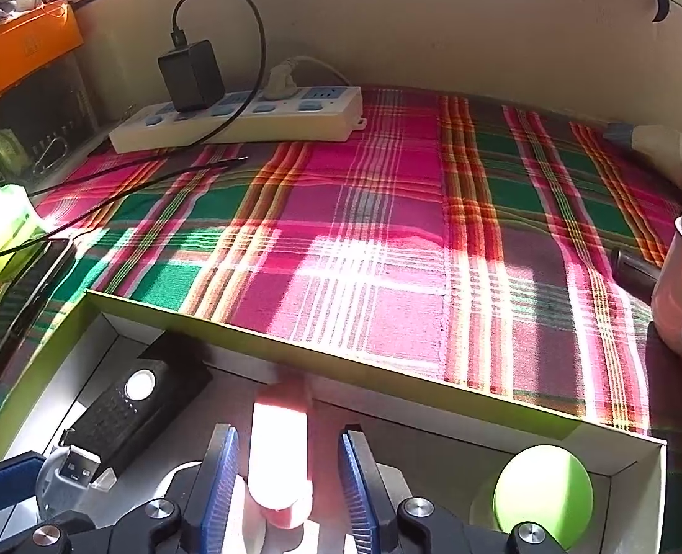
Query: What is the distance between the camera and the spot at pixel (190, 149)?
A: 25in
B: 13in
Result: B
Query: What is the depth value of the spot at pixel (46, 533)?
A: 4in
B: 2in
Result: B
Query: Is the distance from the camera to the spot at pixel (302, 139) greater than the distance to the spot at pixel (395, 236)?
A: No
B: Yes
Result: B
